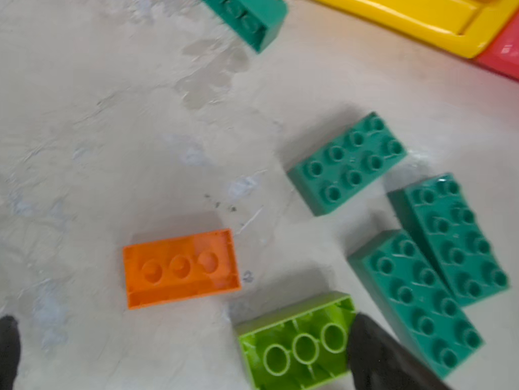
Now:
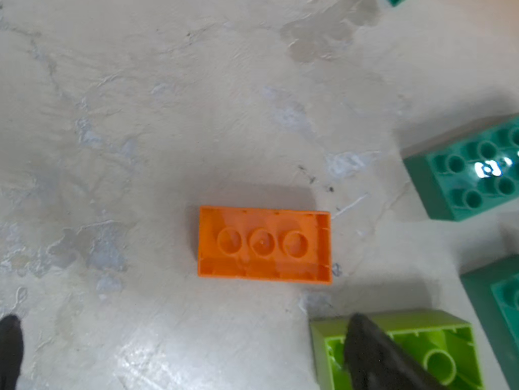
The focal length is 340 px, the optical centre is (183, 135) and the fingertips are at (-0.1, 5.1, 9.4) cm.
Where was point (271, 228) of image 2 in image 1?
[186, 252]
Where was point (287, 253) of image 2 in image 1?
[202, 271]
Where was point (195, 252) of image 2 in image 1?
[125, 289]
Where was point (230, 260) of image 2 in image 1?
[155, 289]
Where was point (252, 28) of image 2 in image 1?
[151, 88]
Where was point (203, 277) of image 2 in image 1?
[133, 309]
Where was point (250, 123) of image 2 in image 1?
[160, 167]
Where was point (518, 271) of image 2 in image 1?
[381, 243]
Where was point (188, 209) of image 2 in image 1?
[116, 252]
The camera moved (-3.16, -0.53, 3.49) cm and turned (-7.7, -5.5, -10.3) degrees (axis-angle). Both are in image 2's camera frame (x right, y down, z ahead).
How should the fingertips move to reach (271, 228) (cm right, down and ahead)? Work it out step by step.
Same point in image 1: (186, 252)
Lens distortion: small
Corrected for the turn = (186, 252) rotated by (7.7, 5.5, 10.3) degrees = (202, 205)
Shift in x = 202 - 271 = -69 px
Pixels from centre = 202 - 183 = 19 px
Depth = (focal length * move right - pixels from centre * move ahead) / shift = (340 * (-3.16) - 19 * 3.49) / (-69) = (-1074.4 - 66.31) / (-69) = -1140.71 / (-69) = 16.5 cm
Right of the camera: about 4.3 cm
Down from the camera: about 4.2 cm
From the fingertips = (right, down, depth) - fingertips = (4.3, 4.2, 16.5) - (-0.1, 5.1, 9.4) = (4.4, -0.9, 7.1) cm
If I closed now, would that point be between the fingertips? no
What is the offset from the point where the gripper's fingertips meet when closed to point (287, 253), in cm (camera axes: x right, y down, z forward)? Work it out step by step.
Same point in image 1: (202, 271)
Lens distortion: small
Corrected for the turn = (202, 271) rotated by (7.7, 5.5, 10.3) degrees = (214, 225)
Shift in x = 214 - 287 = -73 px
Pixels from centre = 214 - 183 = 31 px
Depth = (focal length * move right - pixels from centre * move ahead) / shift = (340 * (-3.16) - 31 * 3.49) / (-73) = (-1074.4 - 108.19) / (-73) = -1182.59 / (-73) = 16.2 cm
Right of the camera: about 5.0 cm
Down from the camera: about 5.3 cm
From the fingertips = (right, down, depth) - fingertips = (5.0, 5.3, 16.2) - (-0.1, 5.1, 9.4) = (5.1, 0.2, 6.8) cm
If I closed now, would that point be between the fingertips? no
